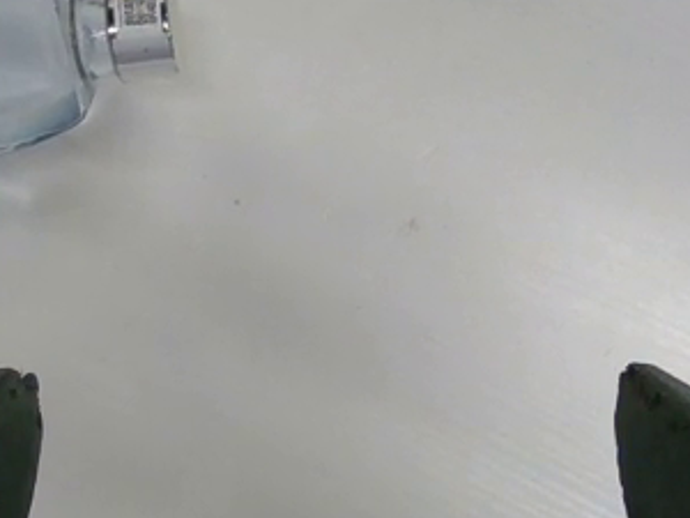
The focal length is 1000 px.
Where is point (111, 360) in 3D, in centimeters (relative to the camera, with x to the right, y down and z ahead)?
(-9.4, 4.1, 39.8)

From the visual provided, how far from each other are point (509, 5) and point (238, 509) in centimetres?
23.8

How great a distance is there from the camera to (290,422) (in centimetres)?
39.2

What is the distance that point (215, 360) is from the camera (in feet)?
1.303

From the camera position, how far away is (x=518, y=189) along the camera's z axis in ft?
1.344

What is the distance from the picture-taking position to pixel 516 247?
40.5 cm

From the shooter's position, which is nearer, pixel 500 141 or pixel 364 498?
pixel 364 498

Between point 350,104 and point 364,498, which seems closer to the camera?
point 364,498

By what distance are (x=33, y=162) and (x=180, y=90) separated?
6.8cm

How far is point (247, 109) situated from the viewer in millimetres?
419

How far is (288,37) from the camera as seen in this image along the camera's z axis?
0.425m

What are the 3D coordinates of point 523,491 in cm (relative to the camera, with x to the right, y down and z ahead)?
(6.9, 9.0, 38.5)

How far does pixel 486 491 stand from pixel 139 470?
0.445ft

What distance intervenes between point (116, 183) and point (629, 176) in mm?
212

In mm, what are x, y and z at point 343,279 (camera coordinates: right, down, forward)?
(-1, 8, 403)

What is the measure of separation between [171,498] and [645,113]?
248 millimetres

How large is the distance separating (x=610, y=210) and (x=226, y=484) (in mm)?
189

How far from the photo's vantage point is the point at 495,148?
414mm

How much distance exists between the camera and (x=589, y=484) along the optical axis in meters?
0.385

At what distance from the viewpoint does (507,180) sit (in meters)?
0.411

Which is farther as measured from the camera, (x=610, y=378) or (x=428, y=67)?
(x=428, y=67)
